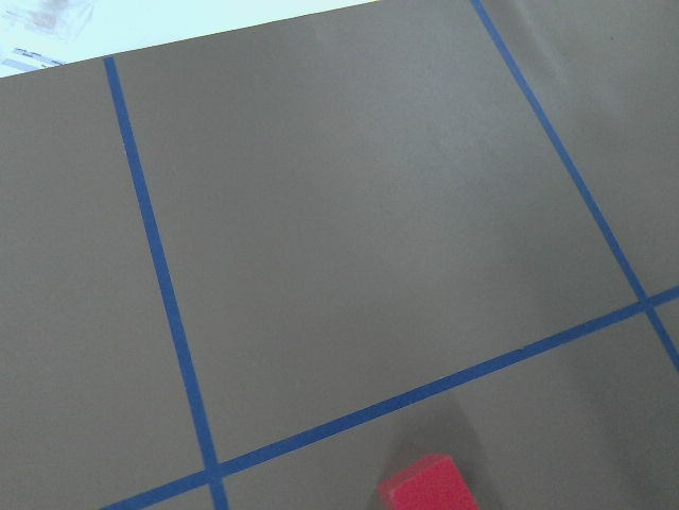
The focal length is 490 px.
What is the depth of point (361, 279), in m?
0.433
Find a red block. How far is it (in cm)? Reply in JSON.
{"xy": [432, 483], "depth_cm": 33.7}
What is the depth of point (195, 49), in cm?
49.4
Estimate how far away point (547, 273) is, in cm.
45.4
